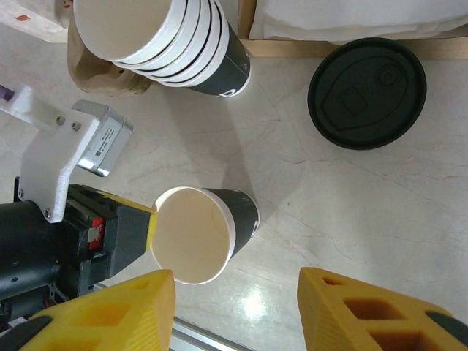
Measured horizontally, which is nearer the right border of the photo: the cup or the black lid?
a. the black lid
b. the cup
a
If the image were spun a whole turn in its own plane, would the cup lie to the right or left of the black lid?
a. left
b. right
a
Cropping slivers off the image's upper edge, which object is lost sooner, the cup or the black lid?
a. the black lid
b. the cup
a
